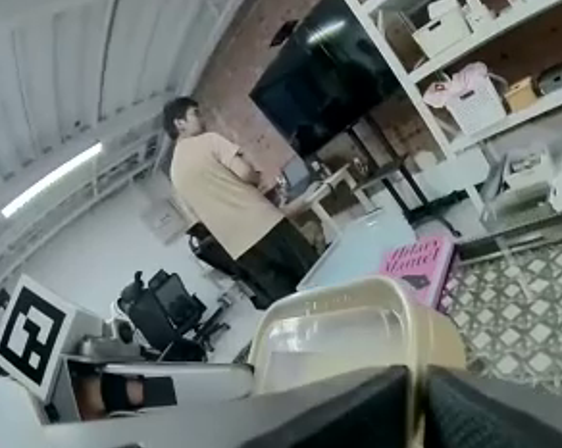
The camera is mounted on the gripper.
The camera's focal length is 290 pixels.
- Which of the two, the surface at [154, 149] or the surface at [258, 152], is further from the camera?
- The surface at [154, 149].
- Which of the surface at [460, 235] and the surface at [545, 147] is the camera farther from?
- The surface at [460, 235].
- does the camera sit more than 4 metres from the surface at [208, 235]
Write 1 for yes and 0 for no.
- 0
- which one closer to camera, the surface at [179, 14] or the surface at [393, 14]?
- The surface at [393, 14].
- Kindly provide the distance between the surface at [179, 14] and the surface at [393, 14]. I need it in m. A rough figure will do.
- 2.1 metres.
